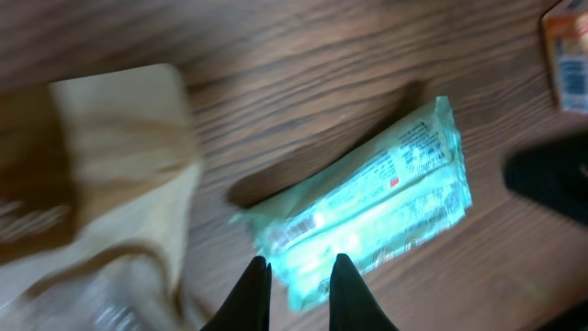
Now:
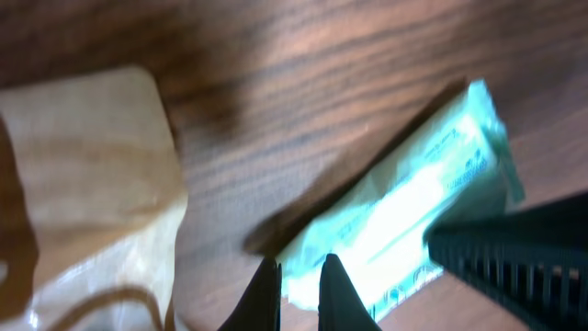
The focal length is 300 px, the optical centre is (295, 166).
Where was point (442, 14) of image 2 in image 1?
[393, 26]
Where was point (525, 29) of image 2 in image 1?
[460, 39]
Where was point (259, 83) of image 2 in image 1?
[256, 77]
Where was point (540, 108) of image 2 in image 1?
[485, 103]
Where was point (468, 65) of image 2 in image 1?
[418, 66]
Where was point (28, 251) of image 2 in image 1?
[78, 198]
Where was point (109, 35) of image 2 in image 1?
[146, 39]
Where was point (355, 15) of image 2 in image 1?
[326, 26]
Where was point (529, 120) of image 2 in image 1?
[477, 113]
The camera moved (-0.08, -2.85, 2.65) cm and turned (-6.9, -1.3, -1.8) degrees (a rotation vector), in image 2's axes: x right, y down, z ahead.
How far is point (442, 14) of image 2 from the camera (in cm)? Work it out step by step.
In image 1: (393, 26)
Lens distortion: small
With the camera's turn undone = (393, 26) rotated by (6.9, 1.3, 1.8) degrees = (413, -19)
Parallax in y = -19 - 14 = -33 px
Pixels from centre = -19 - 166 = -185 px
Depth = (focal length * move down - pixels from centre * move ahead) / parallax = (300 * (-2.85) - (-185) * 2.65) / (-33) = (-855 - (-490.25)) / (-33) = -364.75 / (-33) = 11.1 cm
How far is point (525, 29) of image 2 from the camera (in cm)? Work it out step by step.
In image 1: (460, 39)
Lens distortion: small
With the camera's turn undone = (460, 39) rotated by (6.9, 1.3, 1.8) degrees = (484, -2)
Parallax in x = 484 - 525 = -41 px
Pixels from centre = 484 - 295 = 189 px
Depth = (focal length * move right - pixels from centre * move ahead) / parallax = (300 * (-0.08) - 189 * 2.65) / (-41) = (-24 - 500.85) / (-41) = -524.85 / (-41) = 12.8 cm
